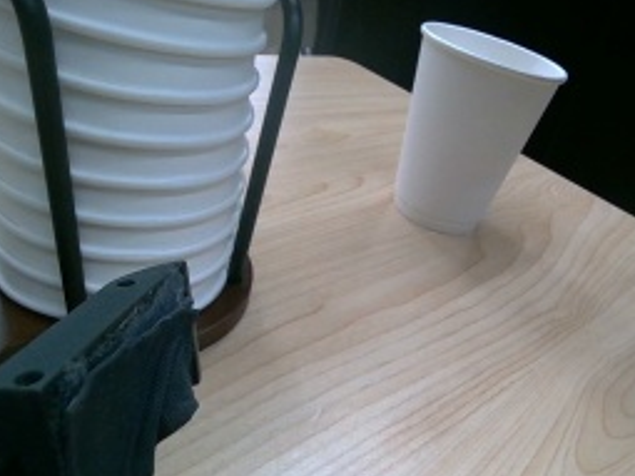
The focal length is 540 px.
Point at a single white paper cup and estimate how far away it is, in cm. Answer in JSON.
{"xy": [474, 128], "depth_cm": 30.1}
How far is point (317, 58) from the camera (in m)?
0.617
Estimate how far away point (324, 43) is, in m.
1.531
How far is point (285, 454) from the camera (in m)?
0.187
